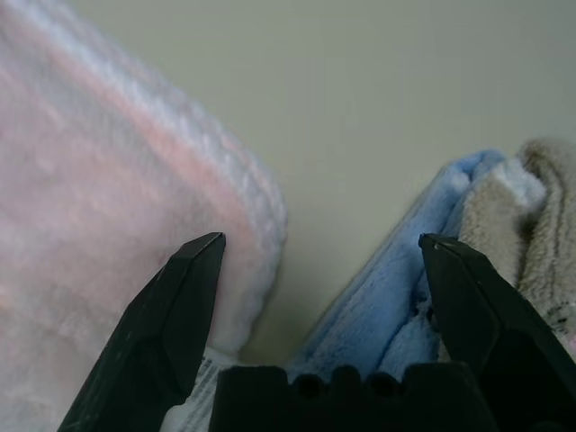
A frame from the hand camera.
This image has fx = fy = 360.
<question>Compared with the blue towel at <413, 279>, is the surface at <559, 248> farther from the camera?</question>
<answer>no</answer>
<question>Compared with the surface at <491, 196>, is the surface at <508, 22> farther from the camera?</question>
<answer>yes</answer>
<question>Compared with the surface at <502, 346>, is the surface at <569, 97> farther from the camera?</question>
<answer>yes</answer>
